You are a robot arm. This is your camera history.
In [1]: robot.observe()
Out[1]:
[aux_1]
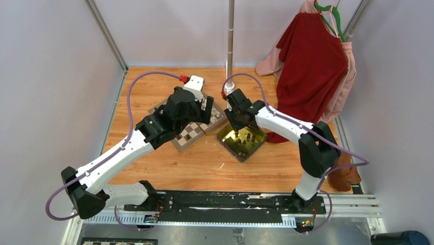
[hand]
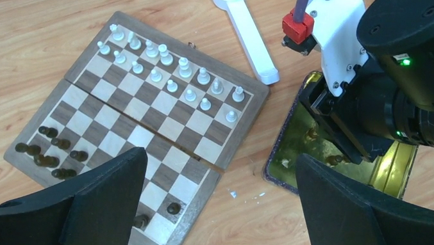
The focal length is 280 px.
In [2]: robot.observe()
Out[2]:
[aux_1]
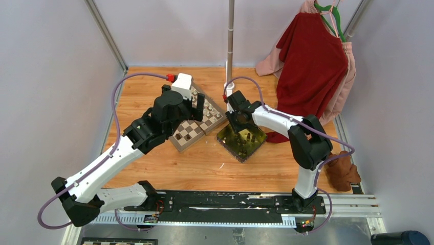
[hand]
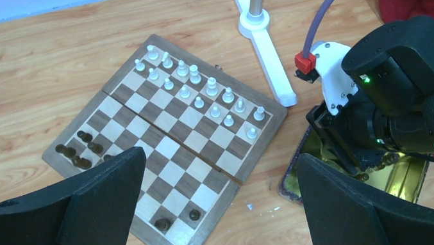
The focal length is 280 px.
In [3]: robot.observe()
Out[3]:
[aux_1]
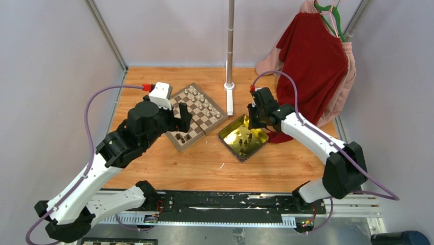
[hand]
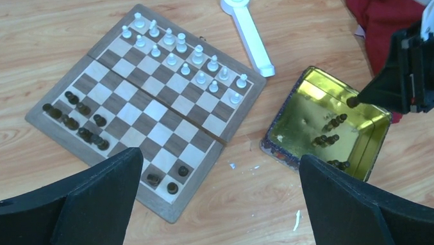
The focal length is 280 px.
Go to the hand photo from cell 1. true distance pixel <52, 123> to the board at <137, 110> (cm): 12.7
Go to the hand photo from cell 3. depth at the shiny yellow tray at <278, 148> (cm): 43.5
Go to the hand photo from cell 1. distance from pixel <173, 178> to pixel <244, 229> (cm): 12.4
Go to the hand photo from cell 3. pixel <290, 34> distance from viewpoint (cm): 57.2
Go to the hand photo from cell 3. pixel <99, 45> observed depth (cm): 48.8
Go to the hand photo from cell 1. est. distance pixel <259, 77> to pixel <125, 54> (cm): 21.4
